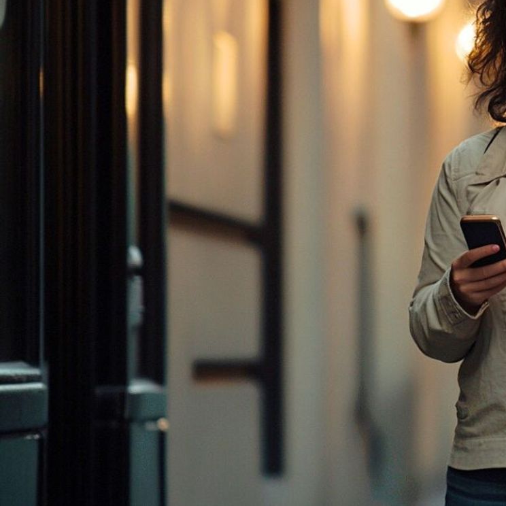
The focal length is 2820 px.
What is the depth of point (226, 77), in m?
9.63
